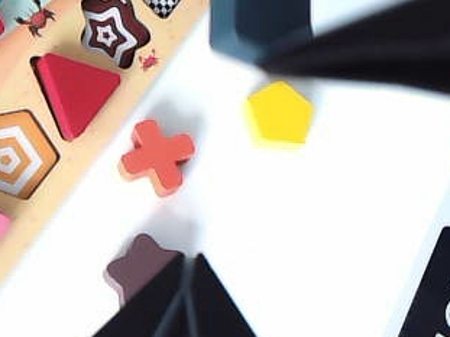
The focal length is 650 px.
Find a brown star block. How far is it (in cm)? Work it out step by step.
Location: (138, 263)
Edges: (112, 287), (160, 245)
Apparent size = sqrt((160 - 112)^2 + (287 - 245)^2) = 64 px
Actual size: about 2.9 cm
Depth = focal length * actual size / apparent size = 650 * 2.9 / 64 = 29.5 cm
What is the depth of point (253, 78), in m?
0.36
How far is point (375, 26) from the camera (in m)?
0.15
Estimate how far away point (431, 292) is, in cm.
38.2
